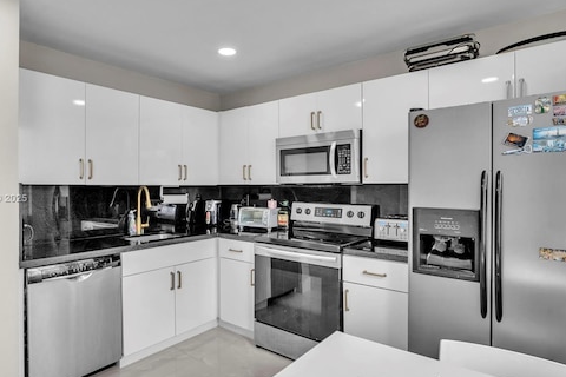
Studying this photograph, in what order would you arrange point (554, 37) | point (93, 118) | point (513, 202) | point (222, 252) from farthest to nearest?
point (222, 252)
point (93, 118)
point (554, 37)
point (513, 202)

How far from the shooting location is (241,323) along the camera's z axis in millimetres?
3127

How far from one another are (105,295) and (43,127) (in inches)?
49.4

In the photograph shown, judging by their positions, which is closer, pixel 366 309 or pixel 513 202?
pixel 513 202

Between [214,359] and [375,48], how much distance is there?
9.16ft

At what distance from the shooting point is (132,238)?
9.87 ft

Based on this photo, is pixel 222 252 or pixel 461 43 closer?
pixel 461 43

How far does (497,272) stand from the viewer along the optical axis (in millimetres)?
1849

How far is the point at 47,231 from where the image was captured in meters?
2.68

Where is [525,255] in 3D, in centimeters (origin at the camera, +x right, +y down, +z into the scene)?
(116, 32, 179)

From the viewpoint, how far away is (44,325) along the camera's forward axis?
2073 mm

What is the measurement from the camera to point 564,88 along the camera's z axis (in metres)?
2.14

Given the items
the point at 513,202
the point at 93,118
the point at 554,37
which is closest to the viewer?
the point at 513,202

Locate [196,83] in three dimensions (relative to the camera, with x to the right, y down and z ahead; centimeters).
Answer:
(-93, -111, 368)

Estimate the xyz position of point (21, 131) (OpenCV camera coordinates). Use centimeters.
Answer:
(-174, -38, 221)

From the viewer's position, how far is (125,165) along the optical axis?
2.84m

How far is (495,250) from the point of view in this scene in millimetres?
1850

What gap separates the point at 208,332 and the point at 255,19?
2.67m

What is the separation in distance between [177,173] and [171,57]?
104cm

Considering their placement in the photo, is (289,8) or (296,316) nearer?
(289,8)

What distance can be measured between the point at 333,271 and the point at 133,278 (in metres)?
1.52

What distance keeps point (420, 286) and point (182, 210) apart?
2254 mm

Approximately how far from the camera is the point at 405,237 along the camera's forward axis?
2.65 meters
